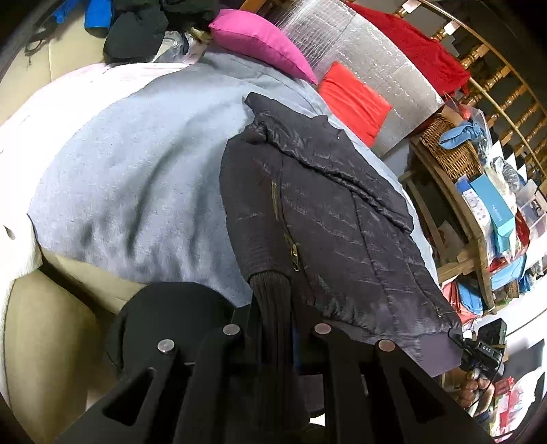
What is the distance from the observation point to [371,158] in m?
0.766

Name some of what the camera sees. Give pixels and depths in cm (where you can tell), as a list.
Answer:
- pale blue blanket [130, 171]: 18.6 cm
- pink pillow [260, 41]
- dark quilted jacket [328, 211]
- cream sofa [51, 324]
- red pillow [355, 99]: 82.4 cm
- ribbed knit cuff [274, 301]: 10.0 cm

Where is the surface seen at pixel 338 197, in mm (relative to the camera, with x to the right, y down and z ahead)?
(114, -63, 350)

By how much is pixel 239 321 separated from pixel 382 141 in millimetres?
1323

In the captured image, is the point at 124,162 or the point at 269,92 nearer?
the point at 124,162

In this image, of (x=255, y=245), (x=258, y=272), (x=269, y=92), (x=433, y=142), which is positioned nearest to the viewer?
(x=258, y=272)

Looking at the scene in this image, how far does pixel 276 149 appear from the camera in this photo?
1.070 ft

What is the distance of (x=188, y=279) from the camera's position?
0.587 ft

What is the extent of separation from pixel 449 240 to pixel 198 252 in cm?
120.6

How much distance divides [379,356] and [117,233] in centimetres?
21.1

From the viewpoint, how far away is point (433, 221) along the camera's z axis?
919 millimetres

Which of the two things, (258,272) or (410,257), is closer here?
(258,272)

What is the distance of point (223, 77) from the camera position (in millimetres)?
436

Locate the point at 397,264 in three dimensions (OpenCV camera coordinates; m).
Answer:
(0.226, 0.055, 0.330)

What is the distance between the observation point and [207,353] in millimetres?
65

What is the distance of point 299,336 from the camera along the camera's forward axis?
79mm

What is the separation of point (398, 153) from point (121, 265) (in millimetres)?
1478

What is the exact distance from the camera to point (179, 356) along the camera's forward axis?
2.50 inches
